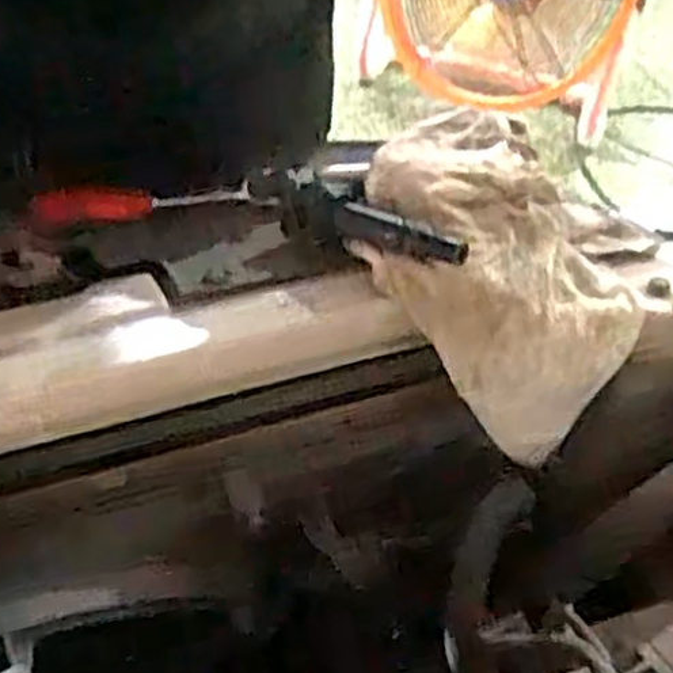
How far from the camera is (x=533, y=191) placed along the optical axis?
0.67 metres

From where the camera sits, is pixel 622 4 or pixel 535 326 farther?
pixel 622 4

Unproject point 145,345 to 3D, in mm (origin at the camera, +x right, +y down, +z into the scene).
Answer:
(-122, 7, 568)

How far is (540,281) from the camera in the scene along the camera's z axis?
622mm

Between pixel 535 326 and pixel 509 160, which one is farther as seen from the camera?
pixel 509 160

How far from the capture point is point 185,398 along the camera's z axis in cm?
59.9

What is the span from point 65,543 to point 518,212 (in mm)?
389

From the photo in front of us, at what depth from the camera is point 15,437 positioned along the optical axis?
0.53 meters

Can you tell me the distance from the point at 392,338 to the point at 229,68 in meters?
0.26

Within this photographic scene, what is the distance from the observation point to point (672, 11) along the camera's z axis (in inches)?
83.39

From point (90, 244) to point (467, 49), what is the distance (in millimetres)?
1539

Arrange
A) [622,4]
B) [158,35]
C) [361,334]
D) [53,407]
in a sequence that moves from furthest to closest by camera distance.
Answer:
[622,4] → [158,35] → [361,334] → [53,407]

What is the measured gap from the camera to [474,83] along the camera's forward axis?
2.02 metres

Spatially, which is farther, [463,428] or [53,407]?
[463,428]

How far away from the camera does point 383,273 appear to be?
62.3 cm

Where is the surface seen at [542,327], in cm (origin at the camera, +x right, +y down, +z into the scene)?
(13.2, -0.3, 60.0)

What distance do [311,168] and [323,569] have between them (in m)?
0.31

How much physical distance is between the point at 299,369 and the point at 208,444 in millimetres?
80

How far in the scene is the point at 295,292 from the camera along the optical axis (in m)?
0.62

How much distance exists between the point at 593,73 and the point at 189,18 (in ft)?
4.70

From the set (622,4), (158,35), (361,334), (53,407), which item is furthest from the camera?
(622,4)

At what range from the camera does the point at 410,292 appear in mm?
608

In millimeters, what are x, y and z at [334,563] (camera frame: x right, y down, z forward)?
(-2, 159, 614)
